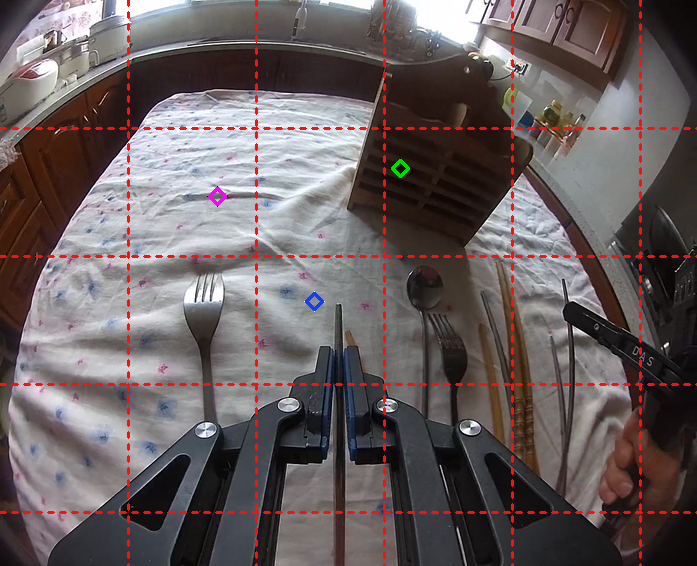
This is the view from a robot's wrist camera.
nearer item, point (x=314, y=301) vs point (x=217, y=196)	point (x=314, y=301)
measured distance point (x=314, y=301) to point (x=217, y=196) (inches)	5.7
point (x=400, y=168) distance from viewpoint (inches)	8.7
